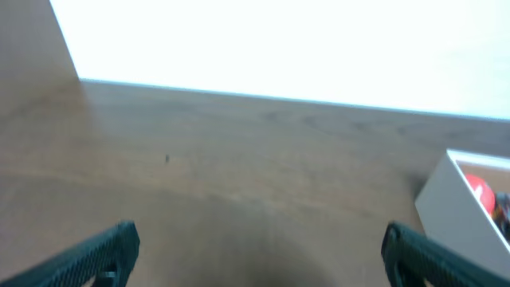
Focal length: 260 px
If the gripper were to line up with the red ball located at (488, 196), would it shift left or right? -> right
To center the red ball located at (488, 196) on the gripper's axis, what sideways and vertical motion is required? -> 28 cm to the right; 12 cm down
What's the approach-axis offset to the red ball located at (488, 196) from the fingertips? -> 18 cm
